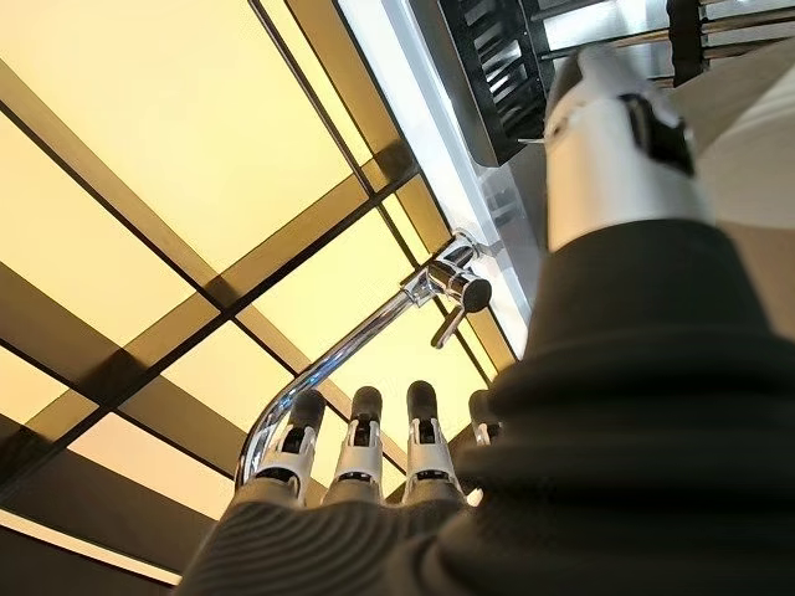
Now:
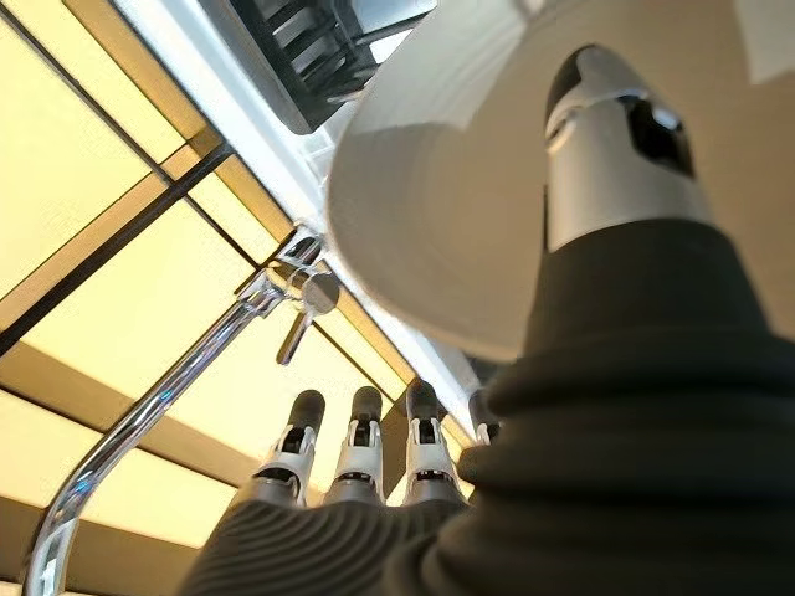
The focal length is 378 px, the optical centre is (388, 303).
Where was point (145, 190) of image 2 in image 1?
[350, 196]
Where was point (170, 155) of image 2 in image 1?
[373, 170]
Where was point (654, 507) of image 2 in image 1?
on the gripper
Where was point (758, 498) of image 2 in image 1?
on the gripper
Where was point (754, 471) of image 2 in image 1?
on the gripper
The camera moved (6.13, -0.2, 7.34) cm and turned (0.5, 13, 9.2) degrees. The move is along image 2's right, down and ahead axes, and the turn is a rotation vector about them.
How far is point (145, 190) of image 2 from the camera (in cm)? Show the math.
Same point in image 1: (350, 196)
Lens distortion: small
With the camera's turn undone = (350, 196) rotated by (-0.5, -13, -9.2) degrees = (243, 209)
Disparity in x = 243 - 145 = 98 px
Pixels from centre = 243 - 388 = -145 px
Depth = (focal length * move right - pixels from centre * move ahead) / disparity = (378 * 6.13 - (-145) * 7.34) / 98 = (2317.14 - (-1064.3)) / 98 = 3381.44 / 98 = 34.5 cm
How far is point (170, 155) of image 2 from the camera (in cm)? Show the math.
Same point in image 1: (373, 170)
Lens distortion: small
With the camera's turn undone = (373, 170) rotated by (-0.5, -13, -9.2) degrees = (263, 179)
Disparity in x = 263 - 170 = 93 px
Pixels from centre = 263 - 388 = -125 px
Depth = (focal length * move right - pixels from centre * move ahead) / disparity = (378 * 6.13 - (-125) * 7.34) / 93 = (2317.14 - (-917.5)) / 93 = 3234.64 / 93 = 34.8 cm
